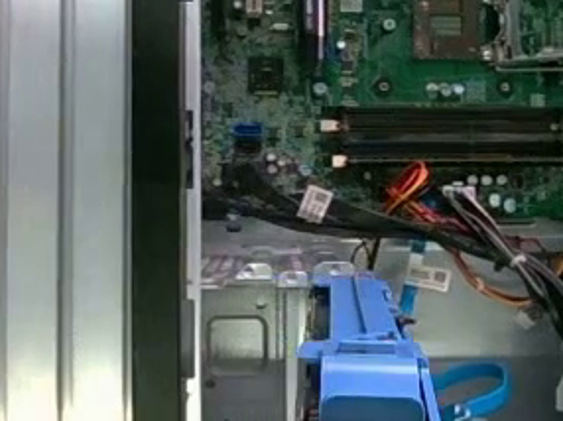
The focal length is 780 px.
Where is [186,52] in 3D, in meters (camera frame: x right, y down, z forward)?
(-0.038, -0.064, 0.314)

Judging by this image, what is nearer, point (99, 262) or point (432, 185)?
point (432, 185)

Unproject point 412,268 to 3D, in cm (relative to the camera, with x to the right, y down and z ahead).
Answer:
(7.3, 3.2, 43.2)

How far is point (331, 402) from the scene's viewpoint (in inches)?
5.21

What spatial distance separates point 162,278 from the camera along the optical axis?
31.2 centimetres

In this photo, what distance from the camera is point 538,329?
1.616 feet

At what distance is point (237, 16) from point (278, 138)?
77 millimetres

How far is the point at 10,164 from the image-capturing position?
1.577ft

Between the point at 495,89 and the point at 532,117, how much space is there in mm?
28

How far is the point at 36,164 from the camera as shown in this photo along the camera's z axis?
18.92 inches

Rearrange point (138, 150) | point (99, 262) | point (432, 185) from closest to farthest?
1. point (138, 150)
2. point (432, 185)
3. point (99, 262)

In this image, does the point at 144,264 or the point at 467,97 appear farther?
the point at 467,97

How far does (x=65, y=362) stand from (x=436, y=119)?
26.8 centimetres

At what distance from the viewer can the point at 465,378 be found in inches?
14.45

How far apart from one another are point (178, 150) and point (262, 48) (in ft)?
0.570

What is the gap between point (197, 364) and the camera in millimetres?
323

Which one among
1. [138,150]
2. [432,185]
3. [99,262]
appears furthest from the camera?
[99,262]

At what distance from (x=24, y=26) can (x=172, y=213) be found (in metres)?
0.232

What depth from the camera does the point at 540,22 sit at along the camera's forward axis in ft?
1.532

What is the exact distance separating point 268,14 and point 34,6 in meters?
0.145

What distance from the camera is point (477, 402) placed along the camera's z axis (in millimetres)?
315

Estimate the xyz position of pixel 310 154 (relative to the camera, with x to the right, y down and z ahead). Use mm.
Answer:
(17, -34, 468)

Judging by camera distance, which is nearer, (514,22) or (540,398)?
(514,22)
